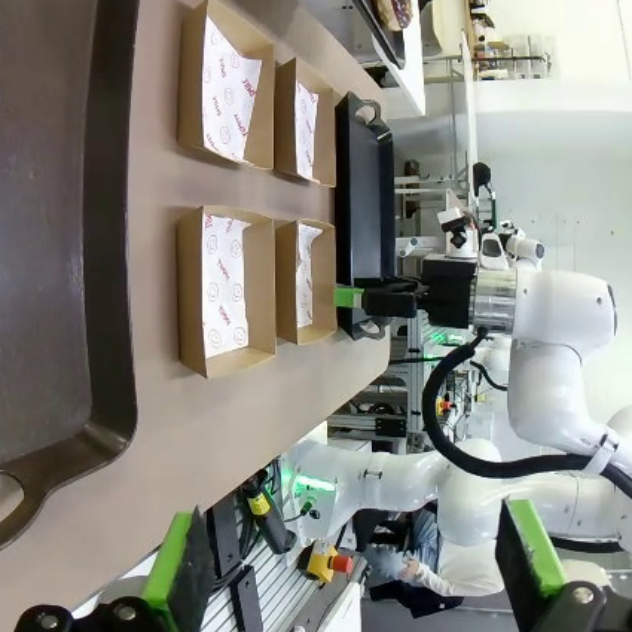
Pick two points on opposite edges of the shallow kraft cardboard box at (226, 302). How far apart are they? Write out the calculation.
Physical size: about 15.5 cm
Edge pixels: (225, 207), (227, 372)
Apparent size = sqrt((227 - 225)^2 + (372 - 207)^2) = 165 px
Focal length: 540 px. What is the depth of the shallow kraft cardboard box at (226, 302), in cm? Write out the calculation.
Distance from the camera = focal length * physical size / apparent size = 540 * 15.5 / 165 = 50.7 cm
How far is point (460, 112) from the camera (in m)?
3.89
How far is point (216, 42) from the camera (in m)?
0.45
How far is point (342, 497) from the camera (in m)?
1.01
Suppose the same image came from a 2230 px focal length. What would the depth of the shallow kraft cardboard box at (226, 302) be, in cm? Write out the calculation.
Distance from the camera = focal length * physical size / apparent size = 2230 * 15.5 / 165 = 209.5 cm
